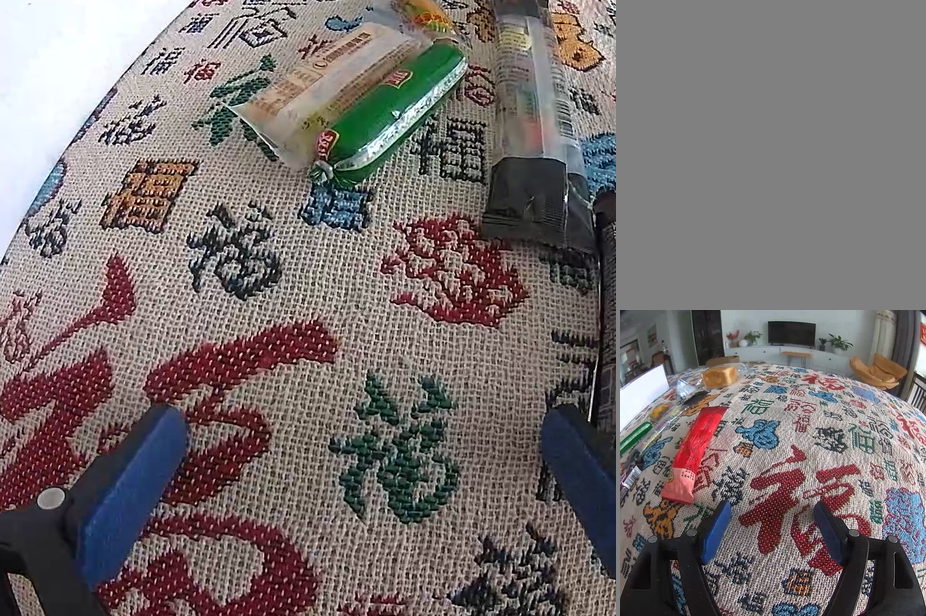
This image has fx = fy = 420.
<question>Say whether the patterned tablecloth @ (288, 336) sits closer to the lens than the small yellow-green snack @ (421, 11) does.</question>
<answer>yes</answer>
<question>Which is closer: the surface at (541, 566), the cream packet @ (329, 83)?</question>
<answer>surface at (541, 566)</answer>
<question>which of the surface at (479, 439) and the surface at (183, 255) does the camera see from farther away</question>
<answer>surface at (183, 255)</answer>
<question>What's the camera-distance offset of the surface at (113, 29) beyond the surface at (118, 354)? In meters, please. Leave out the unit.</question>
<answer>0.04</answer>
